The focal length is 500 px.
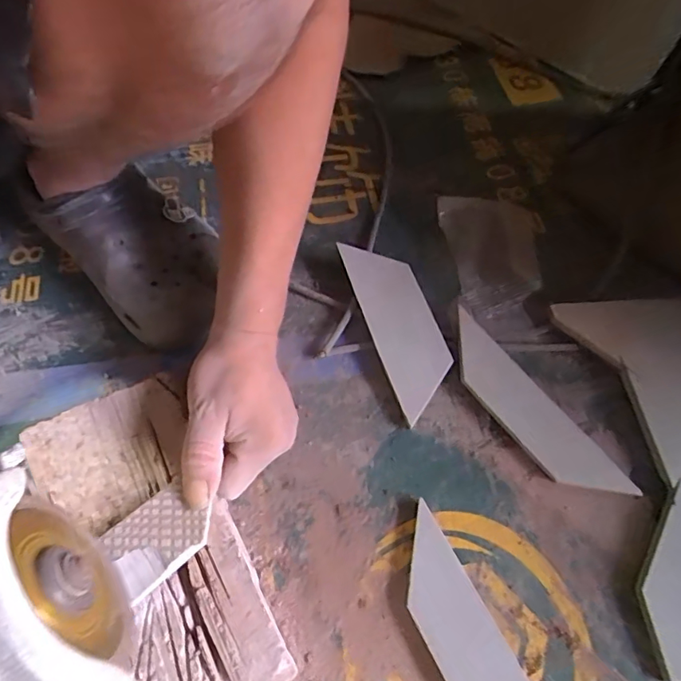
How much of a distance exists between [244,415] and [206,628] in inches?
4.89

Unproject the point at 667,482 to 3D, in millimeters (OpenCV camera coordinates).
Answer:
(245, 106, 376)

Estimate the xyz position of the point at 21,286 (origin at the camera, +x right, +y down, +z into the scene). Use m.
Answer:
(-0.295, -0.050, 0.465)

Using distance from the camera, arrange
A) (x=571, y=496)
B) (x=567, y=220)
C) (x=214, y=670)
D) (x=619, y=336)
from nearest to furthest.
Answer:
1. (x=214, y=670)
2. (x=571, y=496)
3. (x=619, y=336)
4. (x=567, y=220)

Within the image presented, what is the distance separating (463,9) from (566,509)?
0.64 m

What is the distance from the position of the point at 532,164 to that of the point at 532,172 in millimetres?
11

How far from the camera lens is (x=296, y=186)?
13.67 inches

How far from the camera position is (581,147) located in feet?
1.89

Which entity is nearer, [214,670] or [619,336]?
[214,670]

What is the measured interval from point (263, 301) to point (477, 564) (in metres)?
0.24

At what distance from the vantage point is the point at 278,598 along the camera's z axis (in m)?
0.34

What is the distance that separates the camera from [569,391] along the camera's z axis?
1.389 feet

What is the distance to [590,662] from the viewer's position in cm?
32.6

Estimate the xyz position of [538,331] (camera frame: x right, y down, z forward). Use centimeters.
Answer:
(17.3, -0.8, 43.9)

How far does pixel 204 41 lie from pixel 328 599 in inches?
12.87

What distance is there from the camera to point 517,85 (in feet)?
2.04

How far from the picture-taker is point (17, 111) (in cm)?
20.4

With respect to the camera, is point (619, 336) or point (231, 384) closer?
point (231, 384)

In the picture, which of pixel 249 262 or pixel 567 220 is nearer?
pixel 249 262

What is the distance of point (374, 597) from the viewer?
1.122 feet

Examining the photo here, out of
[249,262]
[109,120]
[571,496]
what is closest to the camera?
[109,120]

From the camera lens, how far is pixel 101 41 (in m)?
0.18

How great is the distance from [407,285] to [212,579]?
277mm
